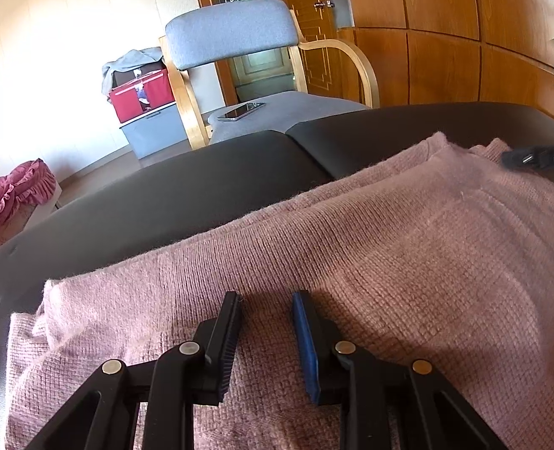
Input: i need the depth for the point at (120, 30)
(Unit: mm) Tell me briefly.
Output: The estimated depth of the point at (120, 30) from the camera is 1406 mm.
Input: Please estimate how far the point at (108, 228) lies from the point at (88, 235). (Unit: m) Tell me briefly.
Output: Between the point at (108, 228) and the point at (88, 235), the distance is 0.035 m.
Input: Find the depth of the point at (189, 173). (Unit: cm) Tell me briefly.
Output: The depth of the point at (189, 173) is 30.2 cm.
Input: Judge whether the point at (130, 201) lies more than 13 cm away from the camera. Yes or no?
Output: Yes.
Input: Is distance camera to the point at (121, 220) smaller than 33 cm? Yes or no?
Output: Yes.
